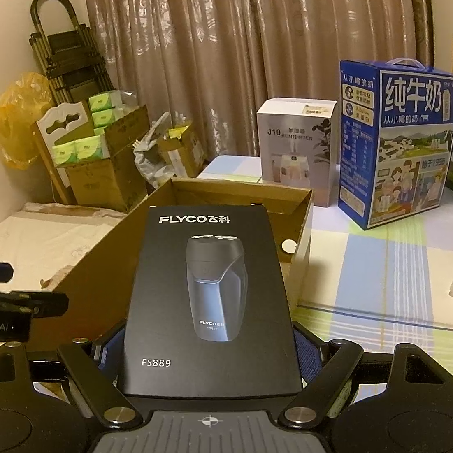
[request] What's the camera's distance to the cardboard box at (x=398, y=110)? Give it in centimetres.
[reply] 36.0 centimeters
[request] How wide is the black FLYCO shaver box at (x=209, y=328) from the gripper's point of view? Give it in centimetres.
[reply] 6.8 centimeters
